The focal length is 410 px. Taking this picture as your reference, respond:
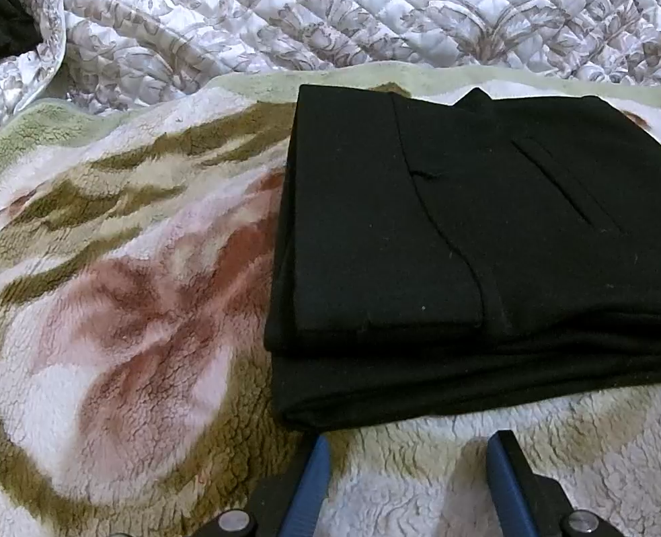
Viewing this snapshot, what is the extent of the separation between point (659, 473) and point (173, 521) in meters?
0.15

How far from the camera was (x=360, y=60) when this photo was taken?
1.264 feet

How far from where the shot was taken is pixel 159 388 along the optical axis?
150 millimetres

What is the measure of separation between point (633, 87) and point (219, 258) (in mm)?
442

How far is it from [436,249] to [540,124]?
0.450 ft

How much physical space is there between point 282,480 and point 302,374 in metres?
0.03

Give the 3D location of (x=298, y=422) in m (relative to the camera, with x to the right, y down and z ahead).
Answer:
(-0.010, 0.044, 0.115)

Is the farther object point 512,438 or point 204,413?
point 204,413

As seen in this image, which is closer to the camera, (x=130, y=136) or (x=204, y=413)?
(x=204, y=413)

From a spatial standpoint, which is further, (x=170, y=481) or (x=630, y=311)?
(x=170, y=481)

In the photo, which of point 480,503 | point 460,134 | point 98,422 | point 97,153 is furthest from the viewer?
point 97,153

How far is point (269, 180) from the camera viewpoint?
0.24m

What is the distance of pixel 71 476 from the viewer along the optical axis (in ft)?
0.40

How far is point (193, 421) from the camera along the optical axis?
0.13 meters

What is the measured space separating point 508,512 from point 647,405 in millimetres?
70

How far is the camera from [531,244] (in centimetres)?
12.5

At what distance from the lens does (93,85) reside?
0.40m

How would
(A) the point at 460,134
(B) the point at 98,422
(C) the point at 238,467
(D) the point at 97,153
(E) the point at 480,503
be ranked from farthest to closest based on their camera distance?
(D) the point at 97,153 > (A) the point at 460,134 > (B) the point at 98,422 > (C) the point at 238,467 > (E) the point at 480,503

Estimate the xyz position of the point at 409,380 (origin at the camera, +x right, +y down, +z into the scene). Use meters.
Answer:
(0.022, 0.031, 0.109)

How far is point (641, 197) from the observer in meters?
0.15

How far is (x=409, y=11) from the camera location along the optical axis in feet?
1.14

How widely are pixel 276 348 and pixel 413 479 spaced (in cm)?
5.4

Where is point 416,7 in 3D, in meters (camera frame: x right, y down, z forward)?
(0.070, -0.263, 0.346)
